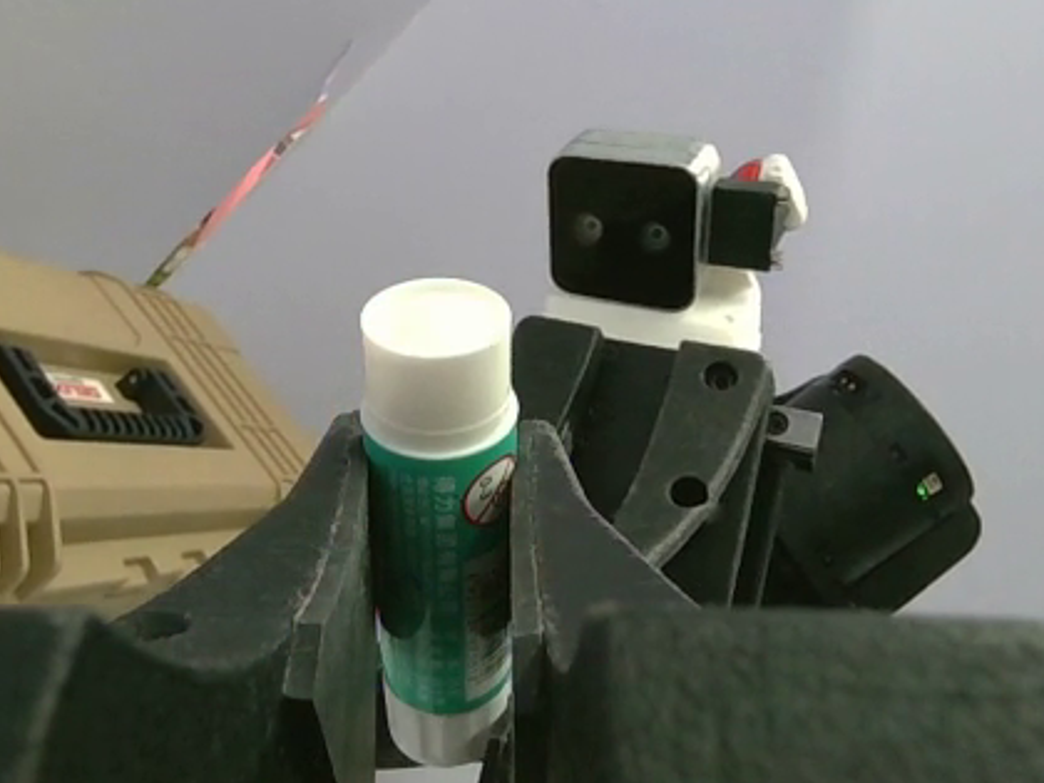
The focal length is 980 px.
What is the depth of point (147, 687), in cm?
3.4
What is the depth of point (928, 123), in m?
0.769
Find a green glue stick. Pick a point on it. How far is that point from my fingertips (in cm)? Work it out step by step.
Where the fingertips would meet: pixel (453, 441), depth ≈ 14.9 cm
Green glue stick: pixel (436, 336), depth ≈ 11.1 cm
Forward = object depth - fingertip depth = 11.1 - 14.9 = -3.8 cm
Right of the fingertips ≈ 0.0 cm
Down from the fingertips ≈ -1.7 cm
Total distance = √(forward² + right² + down²) = √((-3.8)² + 0.0² + (-1.7)²) = 4.2 cm
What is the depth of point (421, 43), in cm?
90.6
